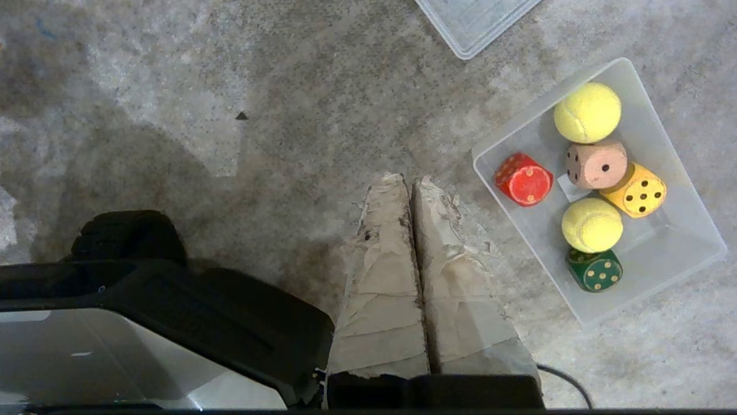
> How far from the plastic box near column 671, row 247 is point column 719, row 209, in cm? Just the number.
9.3
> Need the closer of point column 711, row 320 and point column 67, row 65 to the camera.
point column 67, row 65
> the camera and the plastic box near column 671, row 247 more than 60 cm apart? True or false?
false
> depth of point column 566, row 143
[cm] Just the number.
46.3
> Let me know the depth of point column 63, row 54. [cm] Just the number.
46.8
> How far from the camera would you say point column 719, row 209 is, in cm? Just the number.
48.9
